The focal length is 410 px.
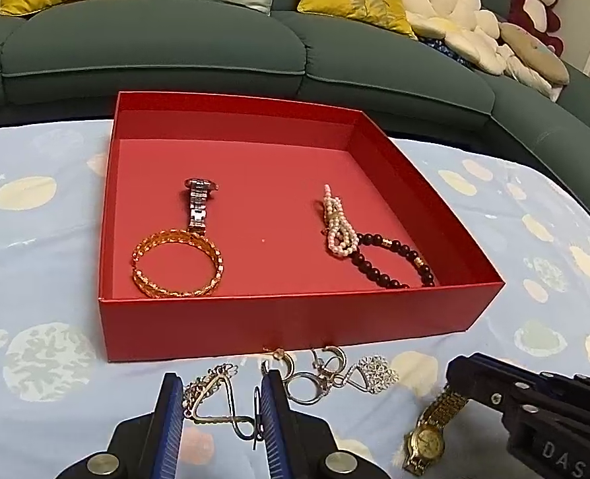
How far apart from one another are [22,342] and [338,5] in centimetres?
133.2

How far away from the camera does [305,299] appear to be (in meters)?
0.190

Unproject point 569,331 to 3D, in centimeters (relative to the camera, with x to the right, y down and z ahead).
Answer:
(25.9, 7.4, 31.1)

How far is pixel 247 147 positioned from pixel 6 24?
0.845 m

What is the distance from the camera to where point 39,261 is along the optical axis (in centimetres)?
21.8

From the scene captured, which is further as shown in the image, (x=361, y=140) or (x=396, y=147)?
(x=361, y=140)

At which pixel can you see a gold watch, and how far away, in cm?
[426,433], 19.4 cm

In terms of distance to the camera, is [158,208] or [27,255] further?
[158,208]

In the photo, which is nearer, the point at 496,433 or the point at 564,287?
the point at 496,433

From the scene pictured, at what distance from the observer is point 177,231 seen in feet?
0.850

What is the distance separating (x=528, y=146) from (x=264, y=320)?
3.858ft

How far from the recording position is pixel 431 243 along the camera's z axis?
31.1 cm

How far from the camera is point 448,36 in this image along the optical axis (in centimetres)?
127.3

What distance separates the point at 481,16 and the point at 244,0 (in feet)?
3.689

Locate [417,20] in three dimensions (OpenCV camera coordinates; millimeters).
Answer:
(469, -794, 1293)

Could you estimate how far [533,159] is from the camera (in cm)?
104.6

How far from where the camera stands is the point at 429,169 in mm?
466

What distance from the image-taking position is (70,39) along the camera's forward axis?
70.8 centimetres

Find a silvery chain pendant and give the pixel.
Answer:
(212, 404)
